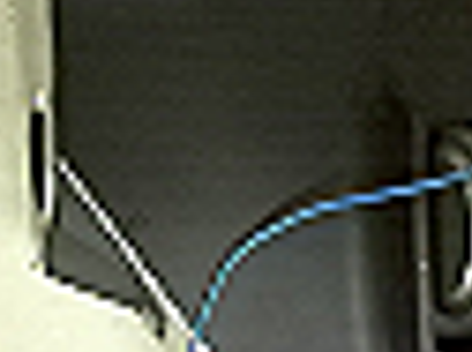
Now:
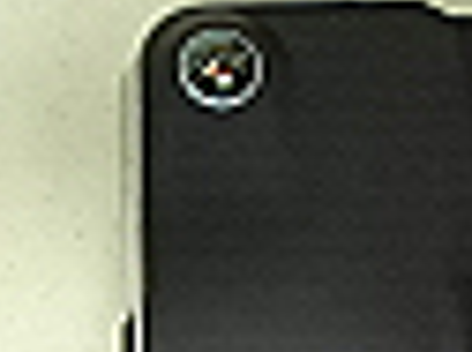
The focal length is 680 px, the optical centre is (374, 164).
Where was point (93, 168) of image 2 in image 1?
out of view
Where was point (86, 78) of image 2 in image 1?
out of view
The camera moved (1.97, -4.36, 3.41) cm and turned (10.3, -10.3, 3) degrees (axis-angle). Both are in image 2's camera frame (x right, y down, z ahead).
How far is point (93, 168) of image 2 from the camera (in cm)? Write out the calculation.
Match in image 1: out of view, so can't triangulate
Depth ≈ 70.2 cm
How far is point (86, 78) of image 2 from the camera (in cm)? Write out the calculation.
Match in image 1: out of view, so can't triangulate
Depth ≈ 71.5 cm
